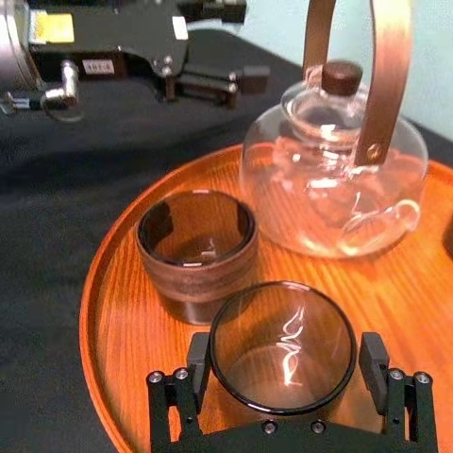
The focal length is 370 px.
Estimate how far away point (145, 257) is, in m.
0.200
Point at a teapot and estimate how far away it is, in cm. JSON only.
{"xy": [334, 165], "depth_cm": 23.5}
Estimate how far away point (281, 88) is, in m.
0.521
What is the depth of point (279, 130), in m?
0.258
